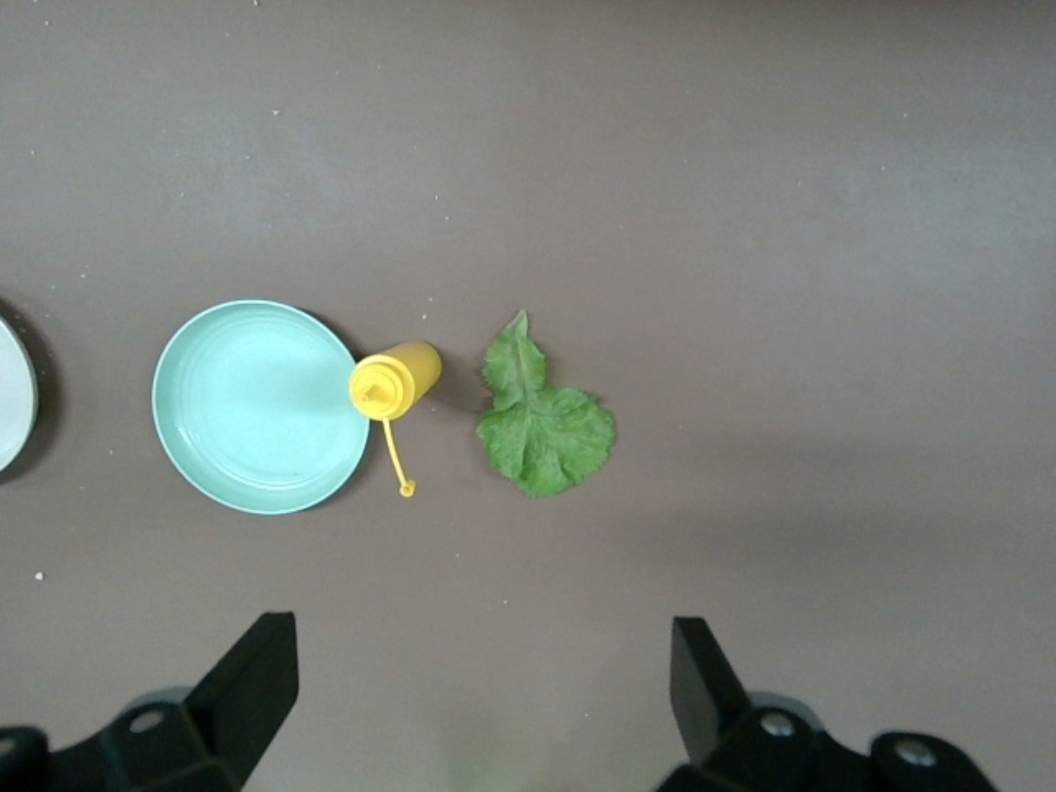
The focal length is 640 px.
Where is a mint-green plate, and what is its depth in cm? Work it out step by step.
Pixel: (261, 408)
Opposite edges: (231, 302), (286, 513)
Span in pixels = √((286 − 231)² + (513 − 302)²) = 218 px
Actual span ≈ 19.9 cm
Distance from the camera = focal length × actual span ÷ span in pixels = 640 × 19.9 ÷ 218 = 58.4 cm
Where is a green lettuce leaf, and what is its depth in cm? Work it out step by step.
Pixel: (543, 421)
Opposite edges: (483, 358), (584, 478)
Span in pixels = √((584 − 483)² + (478 − 358)²) = 157 px
Actual span ≈ 14.7 cm
Distance from the camera = focal length × actual span ÷ span in pixels = 640 × 14.7 ÷ 157 = 59.9 cm
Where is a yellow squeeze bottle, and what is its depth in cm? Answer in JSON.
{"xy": [393, 380], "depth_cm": 44.3}
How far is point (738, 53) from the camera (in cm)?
53.9
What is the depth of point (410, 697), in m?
0.659
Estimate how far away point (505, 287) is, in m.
0.578
